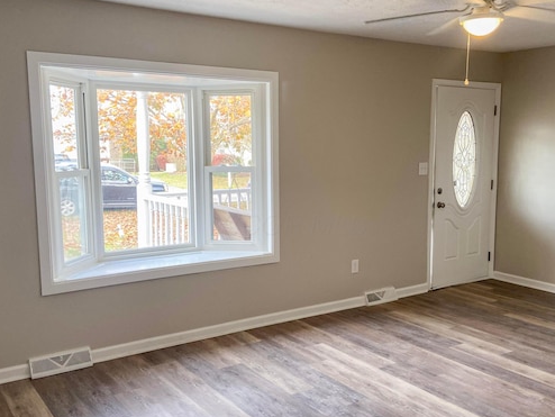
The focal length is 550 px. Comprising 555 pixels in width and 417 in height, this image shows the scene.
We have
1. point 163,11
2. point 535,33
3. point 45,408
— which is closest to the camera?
point 45,408

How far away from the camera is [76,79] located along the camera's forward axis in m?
3.89

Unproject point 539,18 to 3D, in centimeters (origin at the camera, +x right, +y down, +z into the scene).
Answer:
(188, -136, 396)

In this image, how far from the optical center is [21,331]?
3.46 m

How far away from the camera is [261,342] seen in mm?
4080

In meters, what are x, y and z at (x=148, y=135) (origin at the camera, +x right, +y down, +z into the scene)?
(-0.99, -0.56, 4.30)

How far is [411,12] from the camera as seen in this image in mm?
3849

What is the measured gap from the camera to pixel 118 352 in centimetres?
381

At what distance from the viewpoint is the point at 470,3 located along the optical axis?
327 centimetres

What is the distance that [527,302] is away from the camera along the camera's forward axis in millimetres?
5021

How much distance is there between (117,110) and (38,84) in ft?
2.62

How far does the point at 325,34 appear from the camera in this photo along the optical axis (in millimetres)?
4538

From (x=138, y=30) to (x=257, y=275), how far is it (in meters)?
1.99

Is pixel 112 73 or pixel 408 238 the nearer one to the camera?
pixel 112 73

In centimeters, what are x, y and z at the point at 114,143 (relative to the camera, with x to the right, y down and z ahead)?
(-121, -48, 416)

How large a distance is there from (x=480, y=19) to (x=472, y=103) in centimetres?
266

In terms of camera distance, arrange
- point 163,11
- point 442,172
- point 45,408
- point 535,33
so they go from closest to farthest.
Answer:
point 45,408 < point 163,11 < point 535,33 < point 442,172

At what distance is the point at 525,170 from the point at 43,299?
4.60 metres

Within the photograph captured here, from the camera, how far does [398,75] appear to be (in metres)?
4.99

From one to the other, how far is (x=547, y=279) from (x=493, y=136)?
1558mm

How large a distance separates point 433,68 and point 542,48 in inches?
44.5

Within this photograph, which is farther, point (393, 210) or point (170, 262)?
point (393, 210)

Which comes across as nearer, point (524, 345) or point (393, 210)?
point (524, 345)
